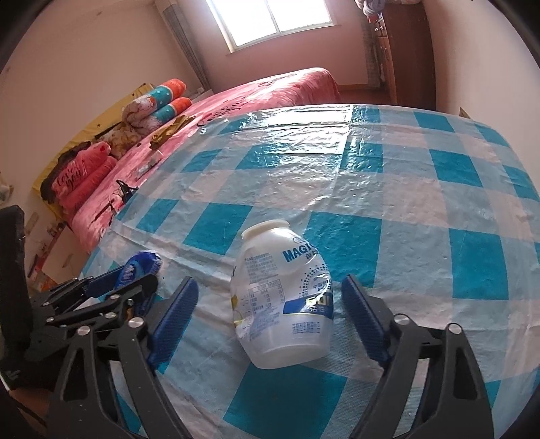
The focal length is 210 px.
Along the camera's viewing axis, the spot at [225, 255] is 16 centimetres out.
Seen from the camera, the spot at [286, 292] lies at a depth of 10 centimetres.
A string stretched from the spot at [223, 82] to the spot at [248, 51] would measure 62 centimetres.
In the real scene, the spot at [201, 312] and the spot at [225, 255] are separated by 5 centimetres, point to point.
